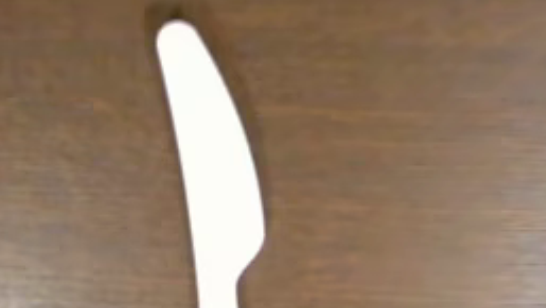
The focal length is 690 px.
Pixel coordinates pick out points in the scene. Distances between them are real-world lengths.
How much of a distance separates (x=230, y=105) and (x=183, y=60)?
0.71 inches

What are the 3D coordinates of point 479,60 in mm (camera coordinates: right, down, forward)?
(56, -25, 194)

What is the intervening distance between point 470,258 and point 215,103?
9.2 centimetres

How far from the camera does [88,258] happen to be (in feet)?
0.728

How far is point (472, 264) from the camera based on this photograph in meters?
0.216

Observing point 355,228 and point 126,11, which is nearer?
point 126,11

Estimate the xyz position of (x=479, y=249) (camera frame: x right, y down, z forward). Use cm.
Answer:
(6.3, 3.0, 21.4)

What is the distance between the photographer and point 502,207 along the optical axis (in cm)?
20.9

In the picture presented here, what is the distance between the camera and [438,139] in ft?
0.663

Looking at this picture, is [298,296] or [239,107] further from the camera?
[298,296]

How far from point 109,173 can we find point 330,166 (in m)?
0.068

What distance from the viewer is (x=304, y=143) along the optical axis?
20.4cm

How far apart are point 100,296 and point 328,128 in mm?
95

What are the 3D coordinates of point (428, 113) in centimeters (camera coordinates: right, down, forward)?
(4.3, -1.1, 20.0)

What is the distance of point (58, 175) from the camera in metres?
0.212

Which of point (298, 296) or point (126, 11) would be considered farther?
point (298, 296)

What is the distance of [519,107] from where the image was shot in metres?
0.198

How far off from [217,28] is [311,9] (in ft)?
0.085

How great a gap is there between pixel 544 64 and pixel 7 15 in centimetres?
15.0

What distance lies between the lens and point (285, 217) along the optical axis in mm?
214

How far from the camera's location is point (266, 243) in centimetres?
21.7
